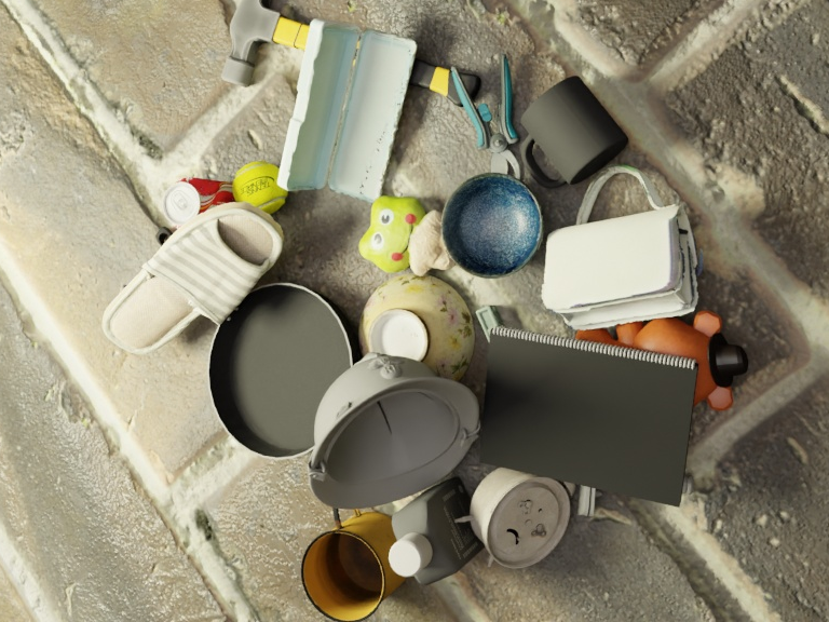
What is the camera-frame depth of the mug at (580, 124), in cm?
106.3
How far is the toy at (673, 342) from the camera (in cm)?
101.2
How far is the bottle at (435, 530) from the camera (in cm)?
104.8
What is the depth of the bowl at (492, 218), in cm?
108.9
